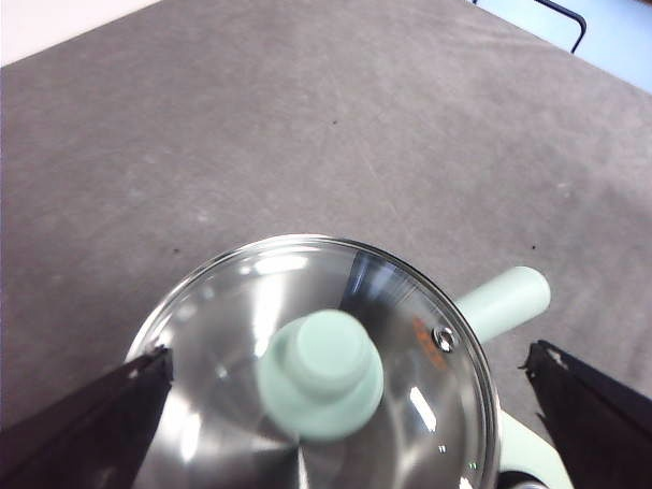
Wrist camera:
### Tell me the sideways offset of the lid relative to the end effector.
5.0 cm to the left

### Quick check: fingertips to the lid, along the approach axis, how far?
9.1 cm

